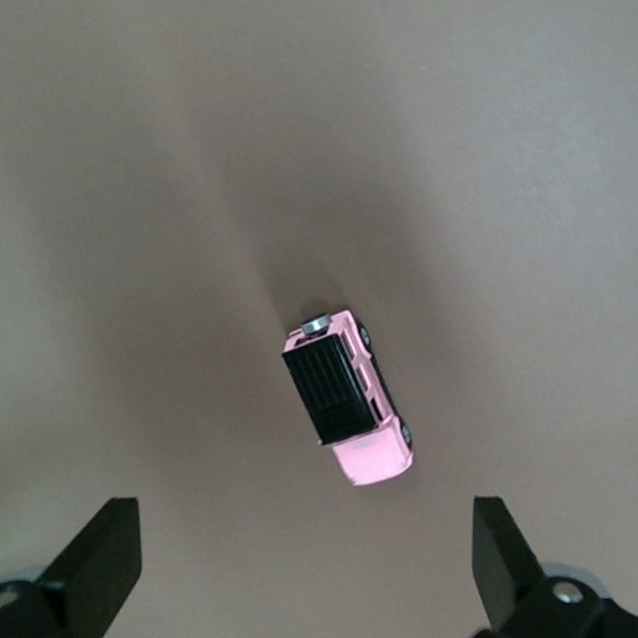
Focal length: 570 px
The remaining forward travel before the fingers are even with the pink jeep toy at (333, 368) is 21 cm.
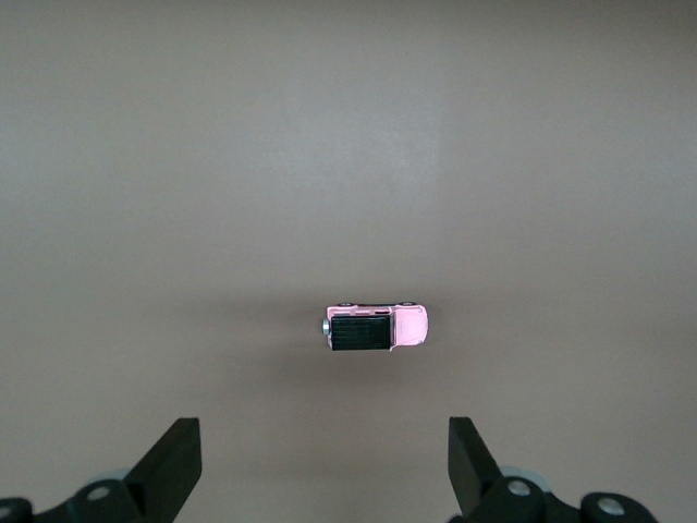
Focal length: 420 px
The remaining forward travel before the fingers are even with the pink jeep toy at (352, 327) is 33 cm.
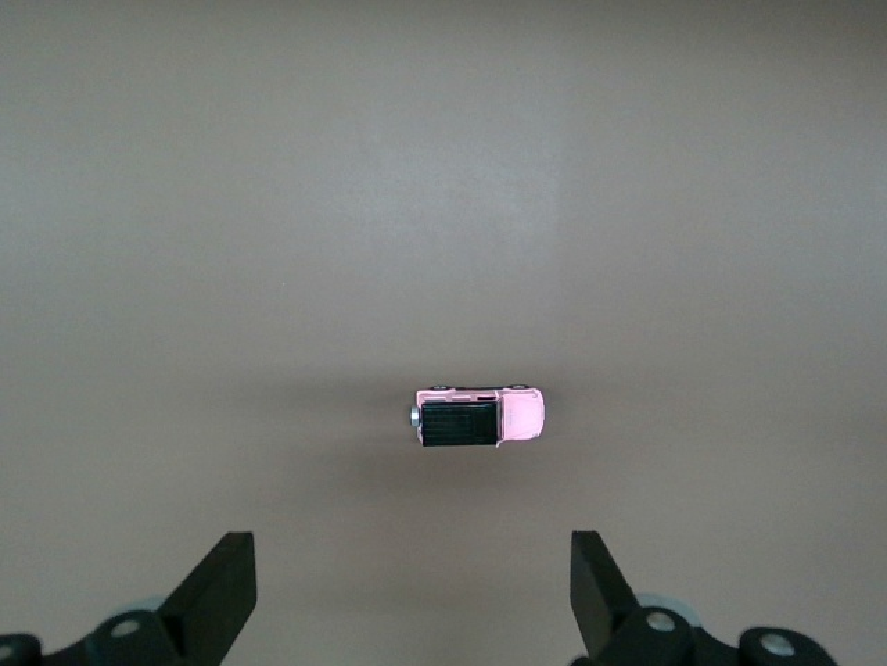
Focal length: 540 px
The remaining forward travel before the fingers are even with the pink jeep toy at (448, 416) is 33 cm.
